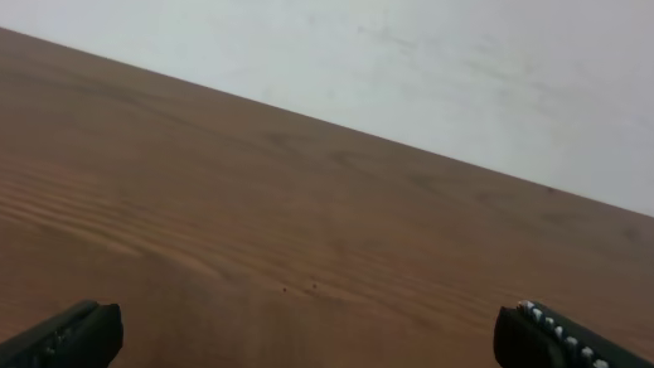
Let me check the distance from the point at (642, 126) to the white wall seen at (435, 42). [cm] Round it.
about 34 centimeters

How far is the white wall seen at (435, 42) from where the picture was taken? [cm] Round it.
about 55 centimeters

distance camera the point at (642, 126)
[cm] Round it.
about 61 centimeters

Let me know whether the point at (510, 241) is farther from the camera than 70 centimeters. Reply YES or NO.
NO

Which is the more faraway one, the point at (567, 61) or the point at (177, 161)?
the point at (567, 61)

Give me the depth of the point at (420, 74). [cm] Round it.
about 57 centimeters

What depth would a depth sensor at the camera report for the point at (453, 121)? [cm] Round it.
about 61 centimeters

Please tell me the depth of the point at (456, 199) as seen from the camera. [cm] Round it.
about 53 centimeters

